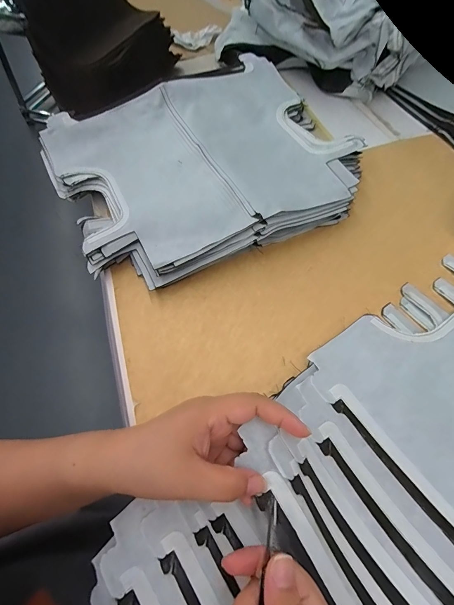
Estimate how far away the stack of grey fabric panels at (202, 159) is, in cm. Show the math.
Opposite edges: (82, 248), (365, 142)
Physical size ≈ 40.1 cm
Size in the image = sqrt((365 - 82)^2 + (248 - 142)^2) = 302 px
Focal length ≈ 320 px
Distance = focal length * physical size / size in the image = 320 * 40.1 / 302 = 42.5 cm
